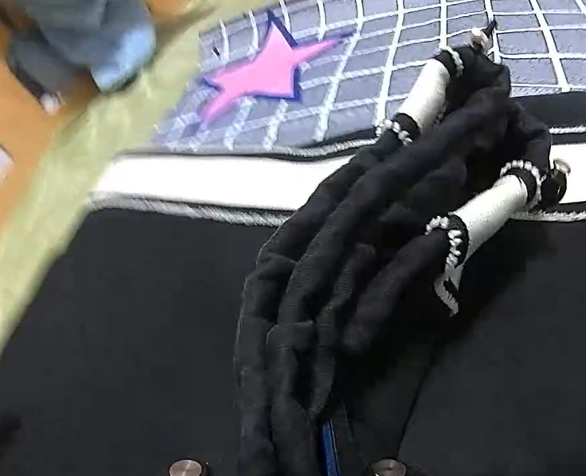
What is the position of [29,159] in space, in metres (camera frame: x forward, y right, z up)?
(0.607, -0.454, 0.149)

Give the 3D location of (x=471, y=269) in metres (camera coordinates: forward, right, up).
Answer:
(0.146, 0.067, -0.011)

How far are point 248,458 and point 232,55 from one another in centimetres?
46.9

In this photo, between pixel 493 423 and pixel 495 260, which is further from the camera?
pixel 495 260

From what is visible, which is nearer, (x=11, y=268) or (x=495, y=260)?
(x=495, y=260)

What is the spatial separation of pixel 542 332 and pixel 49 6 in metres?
0.800

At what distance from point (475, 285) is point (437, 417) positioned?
0.051m

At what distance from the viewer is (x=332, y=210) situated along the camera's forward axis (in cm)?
12.4

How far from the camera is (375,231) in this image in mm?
118

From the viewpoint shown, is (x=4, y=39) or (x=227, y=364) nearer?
(x=227, y=364)

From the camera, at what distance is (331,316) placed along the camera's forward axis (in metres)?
0.111

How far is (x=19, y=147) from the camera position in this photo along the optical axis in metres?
0.592

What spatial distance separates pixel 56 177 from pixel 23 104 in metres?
0.204

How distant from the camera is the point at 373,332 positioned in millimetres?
110

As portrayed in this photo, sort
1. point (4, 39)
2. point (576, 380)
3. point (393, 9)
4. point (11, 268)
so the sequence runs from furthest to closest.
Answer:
point (4, 39) > point (11, 268) > point (393, 9) > point (576, 380)

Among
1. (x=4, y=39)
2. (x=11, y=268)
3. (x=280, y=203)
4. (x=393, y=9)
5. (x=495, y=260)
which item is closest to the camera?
(x=495, y=260)

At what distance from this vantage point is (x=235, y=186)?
0.715 feet

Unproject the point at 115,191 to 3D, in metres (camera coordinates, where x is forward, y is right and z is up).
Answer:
(0.253, -0.115, 0.033)

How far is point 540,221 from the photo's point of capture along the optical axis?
0.143 m

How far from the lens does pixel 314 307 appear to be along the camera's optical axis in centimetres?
11.2

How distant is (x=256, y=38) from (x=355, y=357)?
1.421 feet

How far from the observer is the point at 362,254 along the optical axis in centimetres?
11.5

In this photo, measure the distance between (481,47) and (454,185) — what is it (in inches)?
2.54
